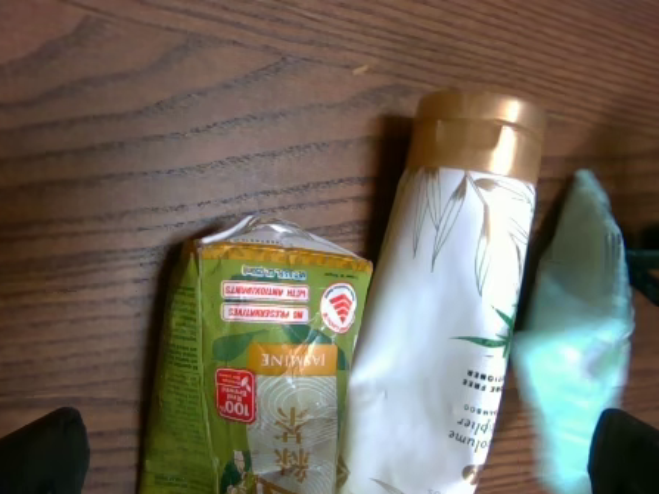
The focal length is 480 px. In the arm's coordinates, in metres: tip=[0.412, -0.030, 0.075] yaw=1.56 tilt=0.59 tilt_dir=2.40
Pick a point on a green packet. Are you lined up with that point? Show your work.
Green packet: pixel (267, 282)
Spot straight below the gripper: (269, 386)
Offset right in the picture ≈ 0.001 m
Offset up in the picture ≈ 0.028 m
Picture right, in the arm's axes = (cos(yaw), sin(yaw)) = (cos(1.56), sin(1.56)) = (0.011, 1.000)
Picture up, in the arm's axes = (-sin(yaw), cos(yaw)) = (-1.000, 0.011)
Move = offset right * picture right + offset up * picture up = 0.001 * (0.011, 1.000) + 0.028 * (-1.000, 0.011) = (-0.028, 0.001) m
New position = tip + move = (0.412, -0.030) + (-0.028, 0.001) = (0.384, -0.029) m
Length of the move = sqrt((-0.028)^2 + 0.001^2) = 0.028 m
Lined up (within 0.02 m)? 0.028 >= 0.02, so no
